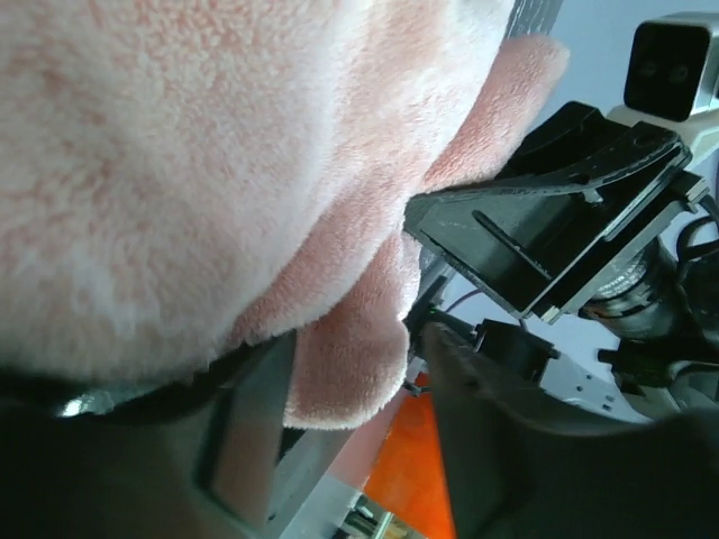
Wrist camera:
the towel at (216, 160) offset left or right	0.027 m to the left
